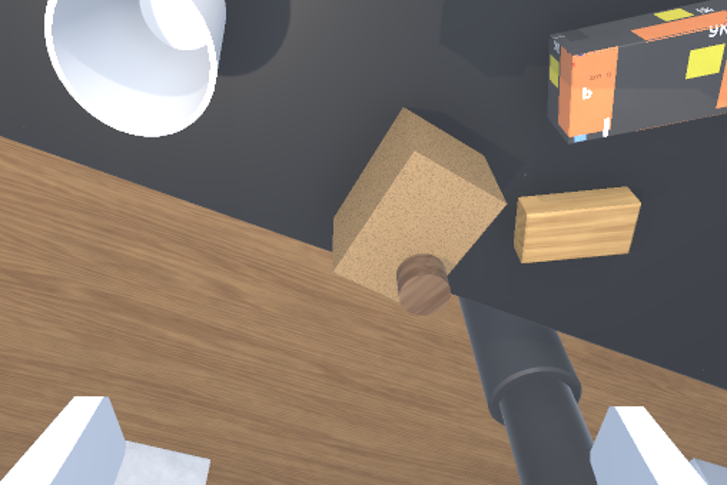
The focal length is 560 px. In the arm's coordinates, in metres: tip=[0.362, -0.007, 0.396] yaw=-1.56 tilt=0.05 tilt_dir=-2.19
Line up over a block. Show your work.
Block: pixel (576, 225)
Going straight down, the gripper lands at: (343, 28)
Offset right in the picture: about 0.168 m
Offset up in the picture: about -0.124 m
Picture right, in the arm's axes = (cos(yaw), sin(yaw)) = (cos(-1.56), sin(-1.56)) = (0.011, -1.000)
Picture up, in the arm's axes = (-sin(yaw), cos(yaw)) = (1.000, 0.011)
Move = offset right * picture right + offset up * picture up = 0.168 * (0.011, -1.000) + (-0.124) * (1.000, 0.011) = (-0.122, -0.169) m
Target = tip + move = (0.362, -0.007) + (-0.122, -0.169) = (0.240, -0.176) m
Length of the move = sqrt((-0.122)^2 + (-0.169)^2) = 0.208 m
Lined up before the move (within 0.02 m)? 0.208 >= 0.02, so no
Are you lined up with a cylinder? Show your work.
Cylinder: pixel (422, 285)
Going straight down, the gripper lands at: (343, 28)
Offset right in the picture: about 0.048 m
Offset up in the picture: about -0.126 m
Picture right, in the arm's axes = (cos(yaw), sin(yaw)) = (cos(-1.56), sin(-1.56)) = (0.011, -1.000)
Picture up, in the arm's axes = (-sin(yaw), cos(yaw)) = (1.000, 0.011)
Move = offset right * picture right + offset up * picture up = 0.048 * (0.011, -1.000) + (-0.126) * (1.000, 0.011) = (-0.125, -0.049) m
Target = tip + move = (0.362, -0.007) + (-0.125, -0.049) = (0.237, -0.056) m
Length of the move = sqrt((-0.125)^2 + (-0.049)^2) = 0.134 m
Lined up (within 0.02 m)? 0.134 >= 0.02, so no
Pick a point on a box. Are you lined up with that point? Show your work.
Box: pixel (414, 205)
Going straight down, the gripper lands at: (343, 28)
Offset right in the picture: about 0.042 m
Offset up in the picture: about -0.082 m
Picture right, in the arm's axes = (cos(yaw), sin(yaw)) = (cos(-1.56), sin(-1.56)) = (0.011, -1.000)
Picture up, in the arm's axes = (-sin(yaw), cos(yaw)) = (1.000, 0.011)
Move = offset right * picture right + offset up * picture up = 0.042 * (0.011, -1.000) + (-0.082) * (1.000, 0.011) = (-0.082, -0.043) m
Target = tip + move = (0.362, -0.007) + (-0.082, -0.043) = (0.280, -0.050) m
Length of the move = sqrt((-0.082)^2 + (-0.043)^2) = 0.093 m
Lined up (within 0.02 m)? 0.093 >= 0.02, so no
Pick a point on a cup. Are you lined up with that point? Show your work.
Cup: pixel (138, 50)
Going straight down, the gripper lands at: (343, 28)
Offset right in the picture: about -0.118 m
Offset up in the picture: about -0.005 m
Picture right, in the arm's axes = (cos(yaw), sin(yaw)) = (cos(-1.56), sin(-1.56)) = (0.011, -1.000)
Picture up, in the arm's axes = (-sin(yaw), cos(yaw)) = (1.000, 0.011)
Move = offset right * picture right + offset up * picture up = -0.118 * (0.011, -1.000) + (-0.005) * (1.000, 0.011) = (-0.006, 0.118) m
Target = tip + move = (0.362, -0.007) + (-0.006, 0.118) = (0.356, 0.111) m
Length of the move = sqrt((-0.006)^2 + 0.118^2) = 0.118 m
Lined up (within 0.02 m)? 0.118 >= 0.02, so no
